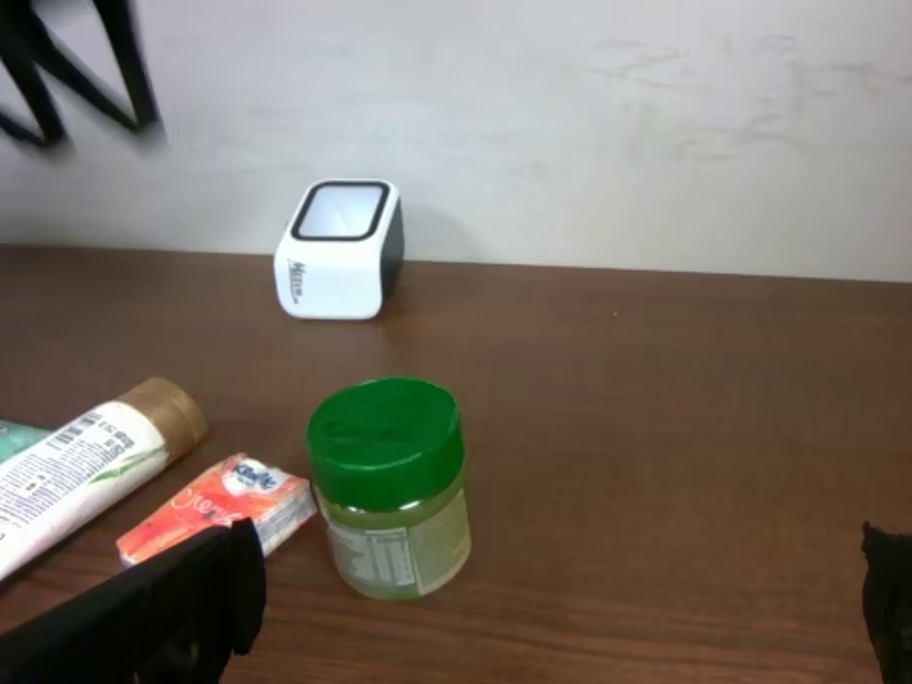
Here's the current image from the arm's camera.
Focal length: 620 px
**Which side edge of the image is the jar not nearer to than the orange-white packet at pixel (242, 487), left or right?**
left

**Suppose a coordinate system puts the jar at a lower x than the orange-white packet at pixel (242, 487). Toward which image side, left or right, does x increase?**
left

